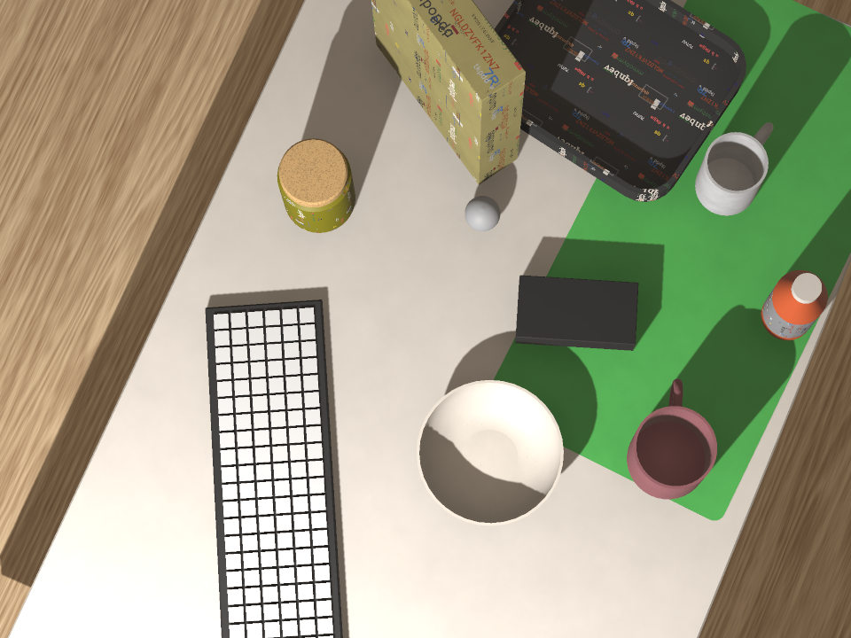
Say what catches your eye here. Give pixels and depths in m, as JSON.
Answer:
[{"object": "keyboard", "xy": [273, 471], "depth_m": 2.359}, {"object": "mug", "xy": [672, 449], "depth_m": 2.367}]

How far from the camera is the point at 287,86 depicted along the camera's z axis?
2462mm

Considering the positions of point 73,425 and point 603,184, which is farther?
point 73,425

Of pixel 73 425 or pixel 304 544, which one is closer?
pixel 304 544

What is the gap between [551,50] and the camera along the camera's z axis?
8.078ft

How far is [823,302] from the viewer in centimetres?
228.9

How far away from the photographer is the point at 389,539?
235.7cm

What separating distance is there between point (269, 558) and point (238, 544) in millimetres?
36

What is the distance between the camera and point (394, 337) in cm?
240.2

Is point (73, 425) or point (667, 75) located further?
point (73, 425)

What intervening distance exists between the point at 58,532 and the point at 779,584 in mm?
1190

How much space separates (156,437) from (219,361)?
0.358 ft

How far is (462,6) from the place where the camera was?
2.146 meters

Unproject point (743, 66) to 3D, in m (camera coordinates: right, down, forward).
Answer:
(0.357, -0.284, 2.426)

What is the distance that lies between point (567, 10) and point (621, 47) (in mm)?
76

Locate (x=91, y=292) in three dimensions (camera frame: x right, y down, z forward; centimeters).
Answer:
(-49.6, -3.9, 321.6)

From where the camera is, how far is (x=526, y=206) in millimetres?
2430

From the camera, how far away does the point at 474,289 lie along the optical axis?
7.911 ft
